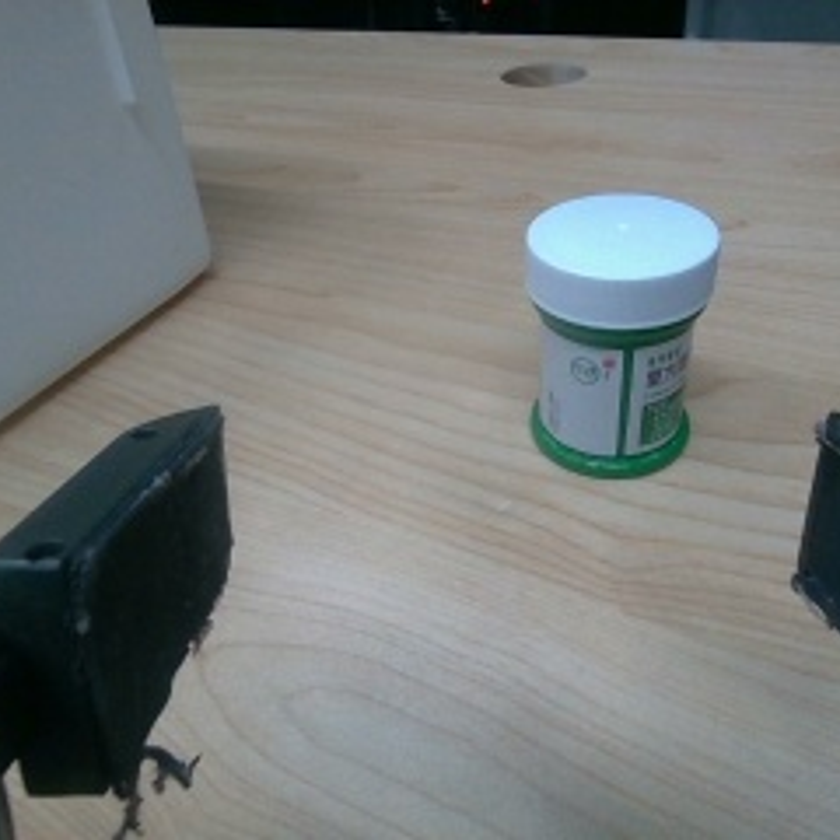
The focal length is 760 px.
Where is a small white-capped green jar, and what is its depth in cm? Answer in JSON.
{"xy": [624, 250], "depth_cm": 15.4}
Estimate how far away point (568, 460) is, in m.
0.181
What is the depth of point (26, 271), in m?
0.208
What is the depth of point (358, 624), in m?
0.153
